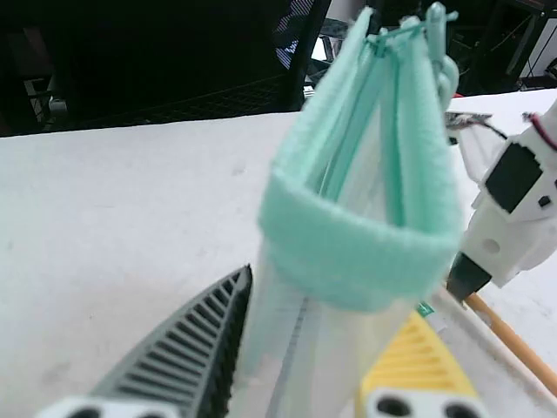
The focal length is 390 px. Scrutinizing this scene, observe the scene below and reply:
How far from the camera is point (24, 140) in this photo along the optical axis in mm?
362

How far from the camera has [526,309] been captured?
0.965ft

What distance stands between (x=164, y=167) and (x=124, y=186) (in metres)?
0.040

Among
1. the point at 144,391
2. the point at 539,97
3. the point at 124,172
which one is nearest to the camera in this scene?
the point at 144,391

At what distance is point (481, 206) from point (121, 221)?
0.251 metres

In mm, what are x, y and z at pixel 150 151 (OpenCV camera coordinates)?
(-112, -49, 373)

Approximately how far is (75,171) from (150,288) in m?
0.141

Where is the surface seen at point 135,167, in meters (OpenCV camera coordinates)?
(-0.121, -0.033, 0.356)

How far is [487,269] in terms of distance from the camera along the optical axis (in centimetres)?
23.0

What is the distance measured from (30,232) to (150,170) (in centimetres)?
10.7

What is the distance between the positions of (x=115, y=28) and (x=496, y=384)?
62.1 cm

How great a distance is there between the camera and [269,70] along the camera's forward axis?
2.293ft

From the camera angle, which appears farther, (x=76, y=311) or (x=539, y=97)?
(x=539, y=97)

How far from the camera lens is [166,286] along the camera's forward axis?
10.85 inches

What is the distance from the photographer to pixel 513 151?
19.7 centimetres

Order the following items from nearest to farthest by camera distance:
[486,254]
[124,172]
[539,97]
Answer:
[486,254] < [124,172] < [539,97]

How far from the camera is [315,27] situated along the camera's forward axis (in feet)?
2.185

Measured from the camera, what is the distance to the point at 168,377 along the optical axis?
0.104 metres

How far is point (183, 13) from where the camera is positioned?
593 millimetres

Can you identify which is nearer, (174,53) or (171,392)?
(171,392)

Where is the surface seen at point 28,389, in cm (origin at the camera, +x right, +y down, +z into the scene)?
(-13.3, 10.2, 21.8)

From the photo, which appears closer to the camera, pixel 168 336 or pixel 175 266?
pixel 168 336

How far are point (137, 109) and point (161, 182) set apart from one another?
38.5cm
